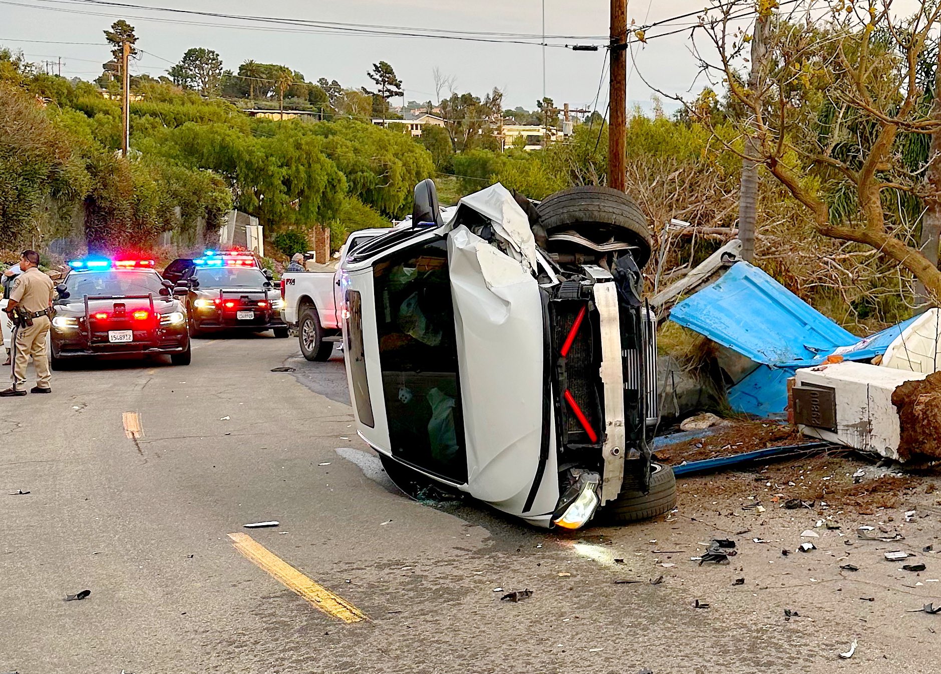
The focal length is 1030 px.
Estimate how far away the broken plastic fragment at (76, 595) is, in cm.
562.5
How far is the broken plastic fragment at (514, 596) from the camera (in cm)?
549.6
